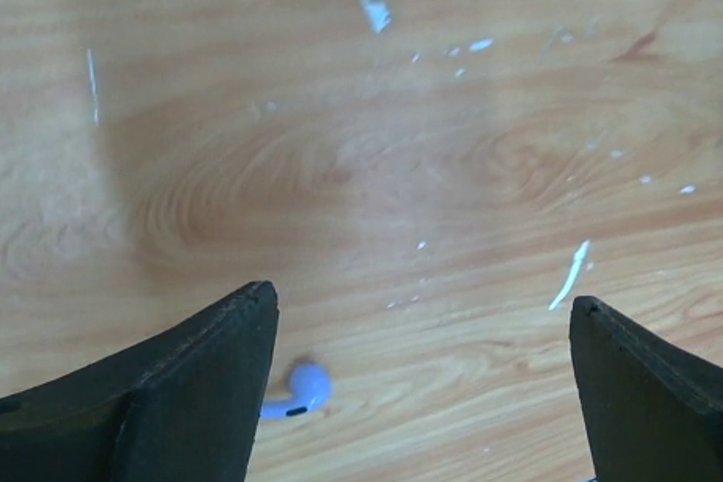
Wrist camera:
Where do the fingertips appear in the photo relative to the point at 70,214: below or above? below
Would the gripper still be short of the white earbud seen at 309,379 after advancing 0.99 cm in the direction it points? yep
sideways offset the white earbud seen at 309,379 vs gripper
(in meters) 0.041 to the left
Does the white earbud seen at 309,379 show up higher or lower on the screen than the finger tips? lower
